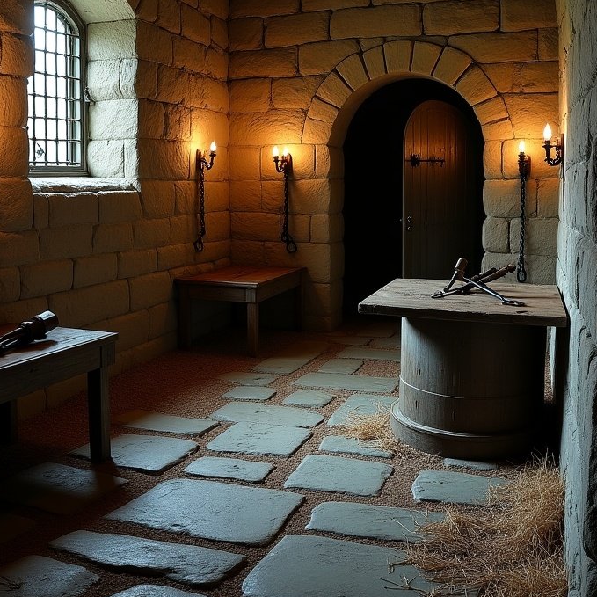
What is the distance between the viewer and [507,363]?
3699 mm

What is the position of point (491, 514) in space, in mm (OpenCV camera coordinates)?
(769, 858, 3115)

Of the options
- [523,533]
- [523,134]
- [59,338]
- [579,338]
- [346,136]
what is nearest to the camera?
[579,338]

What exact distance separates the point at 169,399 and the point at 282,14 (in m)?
3.59

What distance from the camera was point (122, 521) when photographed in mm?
3044

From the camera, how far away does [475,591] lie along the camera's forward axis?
2583mm

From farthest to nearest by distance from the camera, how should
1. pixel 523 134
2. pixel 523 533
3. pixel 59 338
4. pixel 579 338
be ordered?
pixel 523 134, pixel 59 338, pixel 523 533, pixel 579 338

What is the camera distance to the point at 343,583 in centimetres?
262

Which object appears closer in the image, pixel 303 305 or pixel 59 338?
pixel 59 338

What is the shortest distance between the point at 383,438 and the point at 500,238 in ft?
8.46

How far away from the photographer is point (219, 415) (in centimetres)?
439

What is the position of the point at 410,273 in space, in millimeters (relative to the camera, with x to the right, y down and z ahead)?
(1048, -245, 7117)

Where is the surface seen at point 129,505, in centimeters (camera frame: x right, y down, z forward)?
(-71, 87, 318)

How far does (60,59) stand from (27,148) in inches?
42.7

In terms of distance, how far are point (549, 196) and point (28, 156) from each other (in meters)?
3.82

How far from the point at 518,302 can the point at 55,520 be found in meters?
2.36

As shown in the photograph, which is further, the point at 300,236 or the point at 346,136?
the point at 346,136

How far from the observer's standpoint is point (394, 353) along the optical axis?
602 cm

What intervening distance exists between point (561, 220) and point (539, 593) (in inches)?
113

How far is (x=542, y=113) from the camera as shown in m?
5.76

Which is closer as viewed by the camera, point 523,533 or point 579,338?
point 579,338

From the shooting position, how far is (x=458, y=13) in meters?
5.88

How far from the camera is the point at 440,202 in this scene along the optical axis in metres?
7.09
